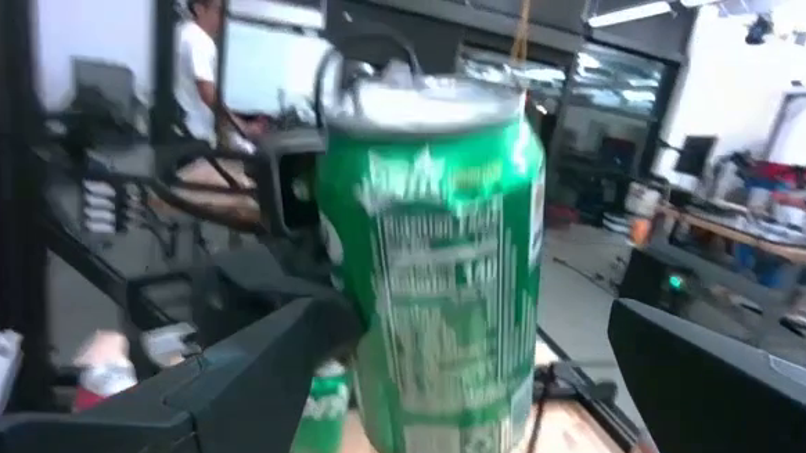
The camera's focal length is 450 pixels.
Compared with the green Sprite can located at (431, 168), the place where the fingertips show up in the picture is lower.
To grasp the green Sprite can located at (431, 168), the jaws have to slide left.
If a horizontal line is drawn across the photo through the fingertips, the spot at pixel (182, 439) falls below it.
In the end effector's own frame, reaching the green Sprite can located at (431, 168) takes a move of 1.2 cm to the left, 3.5 cm up and 1.6 cm forward.
